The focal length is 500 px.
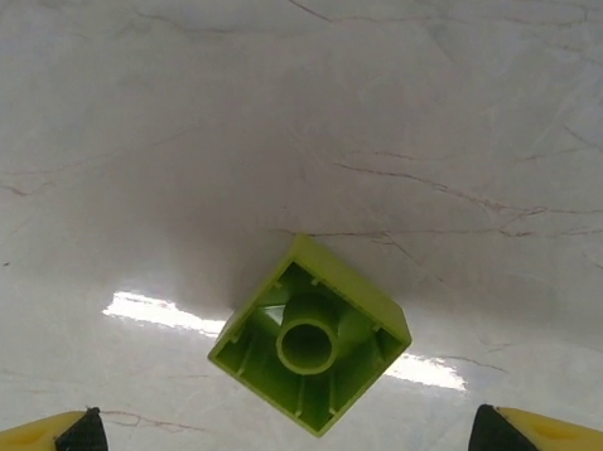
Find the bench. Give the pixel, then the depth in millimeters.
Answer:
(487, 96), 112 millimeters

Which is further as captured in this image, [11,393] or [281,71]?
[11,393]

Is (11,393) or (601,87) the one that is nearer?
(601,87)

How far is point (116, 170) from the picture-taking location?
0.402 ft

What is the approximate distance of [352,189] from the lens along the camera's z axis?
0.391ft

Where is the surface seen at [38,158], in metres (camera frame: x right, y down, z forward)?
(-0.067, -0.017, 0.123)

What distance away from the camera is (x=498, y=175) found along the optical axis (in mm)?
116

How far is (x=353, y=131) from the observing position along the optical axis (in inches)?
4.58

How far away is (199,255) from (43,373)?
0.061 metres

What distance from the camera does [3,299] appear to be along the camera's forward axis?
133 millimetres

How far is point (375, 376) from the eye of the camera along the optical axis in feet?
0.344

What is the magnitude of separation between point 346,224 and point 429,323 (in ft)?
0.108

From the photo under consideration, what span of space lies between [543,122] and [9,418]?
16.6 cm

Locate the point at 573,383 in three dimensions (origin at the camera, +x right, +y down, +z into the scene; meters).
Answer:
(0.069, 0.040, 0.126)

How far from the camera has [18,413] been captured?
14.2 cm

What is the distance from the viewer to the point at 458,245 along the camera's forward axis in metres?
0.120

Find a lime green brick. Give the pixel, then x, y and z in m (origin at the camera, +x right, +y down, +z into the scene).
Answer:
[310,350], at (0.002, 0.028, 0.111)

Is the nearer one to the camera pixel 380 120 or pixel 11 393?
pixel 380 120

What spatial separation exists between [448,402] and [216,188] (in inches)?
3.23
